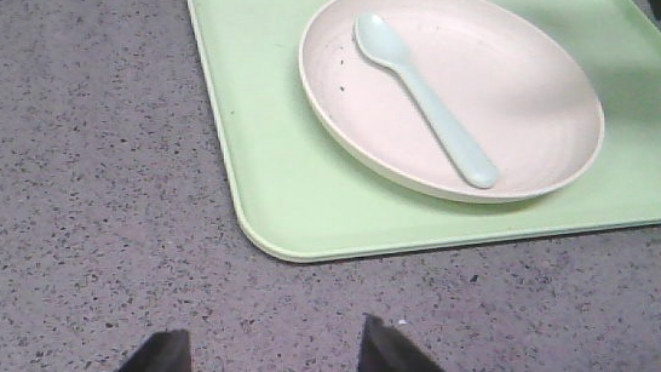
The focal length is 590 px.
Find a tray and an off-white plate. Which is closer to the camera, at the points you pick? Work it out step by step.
Tray: pixel (310, 204), depth ≈ 33.7 cm
Off-white plate: pixel (519, 92), depth ≈ 41.5 cm
Comparison: 33.7 < 41.5
Closer: tray
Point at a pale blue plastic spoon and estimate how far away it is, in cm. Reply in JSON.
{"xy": [379, 43], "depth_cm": 41.4}
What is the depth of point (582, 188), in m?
0.378
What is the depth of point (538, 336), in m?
0.312
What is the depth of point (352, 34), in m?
0.422
